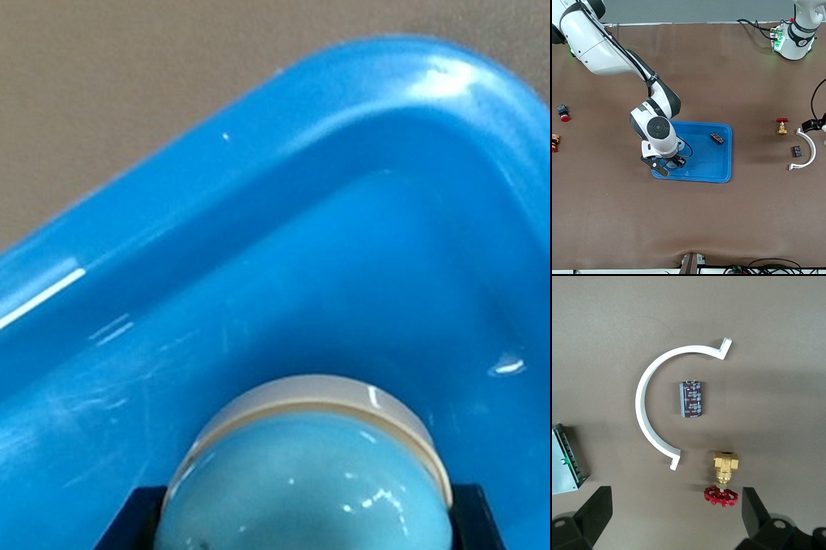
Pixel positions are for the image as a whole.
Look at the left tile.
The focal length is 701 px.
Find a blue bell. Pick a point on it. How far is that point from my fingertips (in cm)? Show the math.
Where the fingertips would meet: pixel (306, 514), depth ~ 16.4 cm
Blue bell: pixel (307, 538), depth ~ 11.7 cm
Ahead = object depth - fingertip depth = 11.7 - 16.4 = -4.7 cm
Right of the fingertips ~ 0.3 cm
Down from the fingertips ~ -1.3 cm
Straight-line distance = sqrt(ahead**2 + right**2 + down**2) = sqrt((-4.7)**2 + 0.3**2 + (-1.3)**2) = 4.9 cm
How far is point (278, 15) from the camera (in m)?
0.159
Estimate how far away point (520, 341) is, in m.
0.158
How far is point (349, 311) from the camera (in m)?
0.161
